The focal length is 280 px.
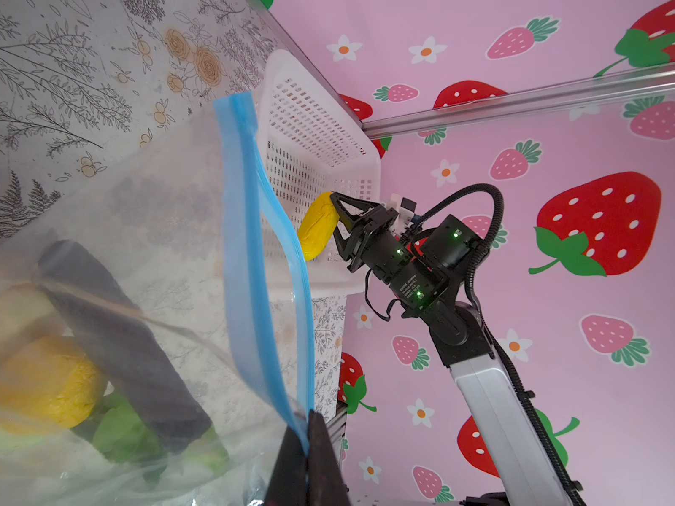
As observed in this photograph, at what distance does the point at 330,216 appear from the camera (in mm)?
451

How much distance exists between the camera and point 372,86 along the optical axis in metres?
0.651

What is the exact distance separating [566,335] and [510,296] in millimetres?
111

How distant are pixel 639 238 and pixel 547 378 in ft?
0.939

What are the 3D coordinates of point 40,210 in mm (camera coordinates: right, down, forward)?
(-251, -35, 214)

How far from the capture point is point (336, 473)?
65mm

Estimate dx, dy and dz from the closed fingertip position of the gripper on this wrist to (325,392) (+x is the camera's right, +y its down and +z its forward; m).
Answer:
(-0.022, 0.266, 0.592)

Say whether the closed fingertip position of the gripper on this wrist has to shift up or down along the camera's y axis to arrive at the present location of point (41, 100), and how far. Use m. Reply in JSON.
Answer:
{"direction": "up", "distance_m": 0.173}

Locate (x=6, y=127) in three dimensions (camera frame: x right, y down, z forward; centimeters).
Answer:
(-25.6, -9.2, 19.5)

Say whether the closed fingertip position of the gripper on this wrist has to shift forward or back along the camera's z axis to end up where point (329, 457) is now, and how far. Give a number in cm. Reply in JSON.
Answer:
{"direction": "back", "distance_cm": 2.1}

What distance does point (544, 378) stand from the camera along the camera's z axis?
2.008 feet

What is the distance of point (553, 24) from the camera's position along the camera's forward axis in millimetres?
495

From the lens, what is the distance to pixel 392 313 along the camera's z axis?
0.763 m

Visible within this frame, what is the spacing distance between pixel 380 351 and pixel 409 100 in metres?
0.587

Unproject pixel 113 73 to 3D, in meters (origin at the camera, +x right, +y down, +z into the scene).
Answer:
(-0.217, -0.163, 0.258)

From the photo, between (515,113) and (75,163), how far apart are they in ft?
2.557

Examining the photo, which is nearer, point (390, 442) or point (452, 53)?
point (452, 53)

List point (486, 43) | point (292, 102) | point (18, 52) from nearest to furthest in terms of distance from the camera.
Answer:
1. point (18, 52)
2. point (292, 102)
3. point (486, 43)

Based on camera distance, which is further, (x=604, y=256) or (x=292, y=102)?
(x=604, y=256)

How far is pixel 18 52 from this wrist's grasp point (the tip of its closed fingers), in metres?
0.330

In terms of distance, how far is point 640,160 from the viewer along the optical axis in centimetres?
58.3

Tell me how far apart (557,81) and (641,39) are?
11.1cm

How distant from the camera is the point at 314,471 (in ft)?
0.214

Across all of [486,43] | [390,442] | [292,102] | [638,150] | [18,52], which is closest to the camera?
[18,52]

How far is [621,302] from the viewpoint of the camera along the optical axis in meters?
0.573

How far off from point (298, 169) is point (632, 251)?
620 millimetres
